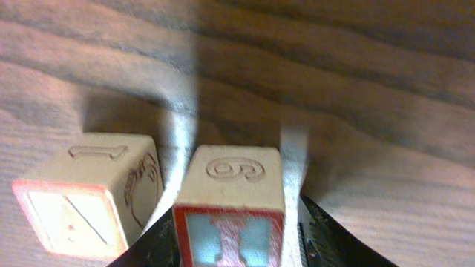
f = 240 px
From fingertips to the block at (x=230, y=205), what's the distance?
36 millimetres
